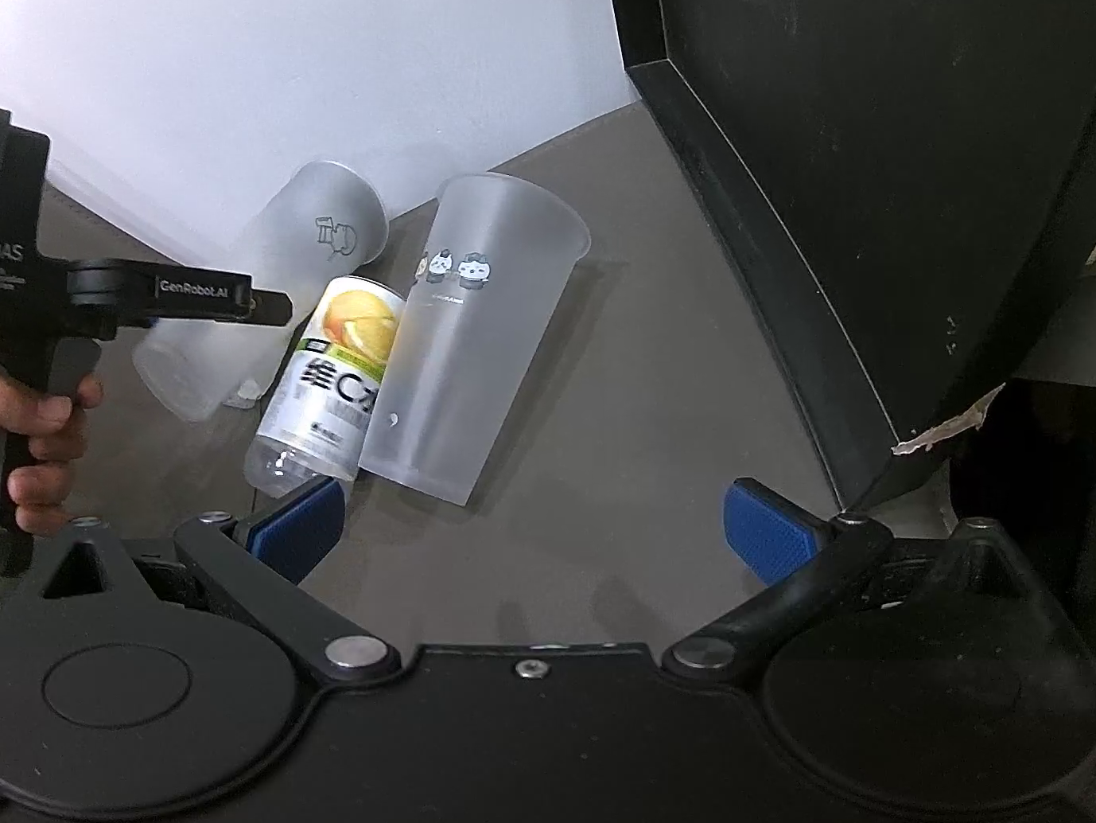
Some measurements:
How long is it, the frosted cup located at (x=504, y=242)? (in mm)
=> 151 mm
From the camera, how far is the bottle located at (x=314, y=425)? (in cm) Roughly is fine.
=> 28 cm
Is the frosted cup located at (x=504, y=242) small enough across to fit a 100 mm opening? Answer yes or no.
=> yes
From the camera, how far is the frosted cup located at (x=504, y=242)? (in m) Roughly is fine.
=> 0.27 m
